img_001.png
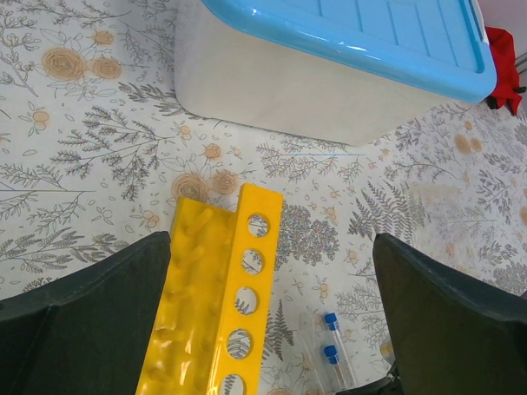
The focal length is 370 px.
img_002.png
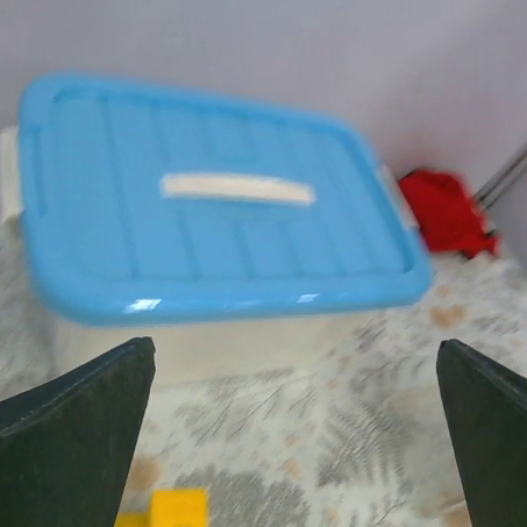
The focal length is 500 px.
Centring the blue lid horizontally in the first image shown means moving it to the left.
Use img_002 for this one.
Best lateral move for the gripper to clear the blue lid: right.
